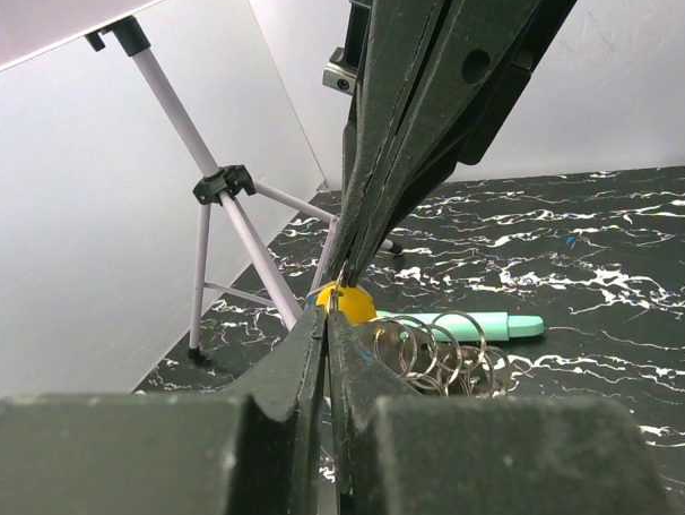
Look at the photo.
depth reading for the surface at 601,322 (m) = 0.481
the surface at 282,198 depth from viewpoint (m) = 0.553
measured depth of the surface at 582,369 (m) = 0.445
